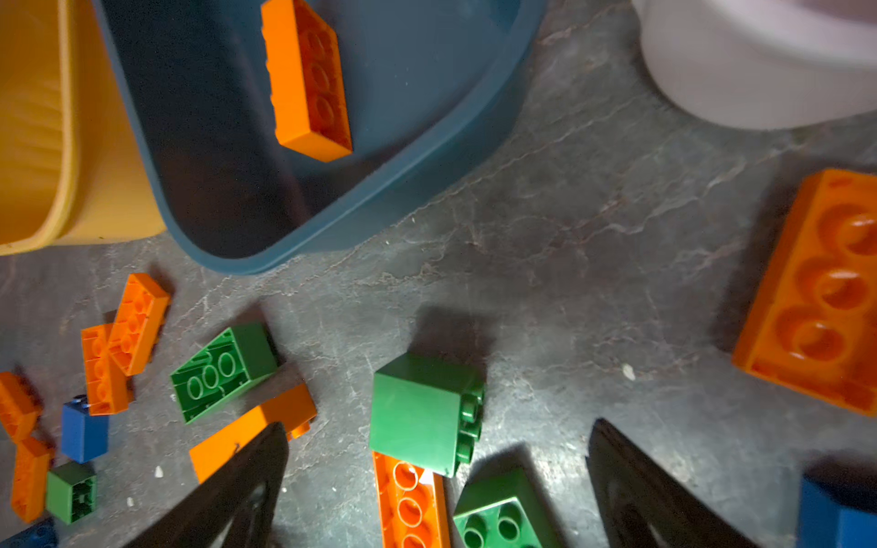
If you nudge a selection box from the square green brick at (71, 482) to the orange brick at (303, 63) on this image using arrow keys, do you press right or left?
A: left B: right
B
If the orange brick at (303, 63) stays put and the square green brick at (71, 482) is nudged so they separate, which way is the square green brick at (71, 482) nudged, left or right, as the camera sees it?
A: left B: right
A
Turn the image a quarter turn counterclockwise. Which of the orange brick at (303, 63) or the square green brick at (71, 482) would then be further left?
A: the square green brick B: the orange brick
B
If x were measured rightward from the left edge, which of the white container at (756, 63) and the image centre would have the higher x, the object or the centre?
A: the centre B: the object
B
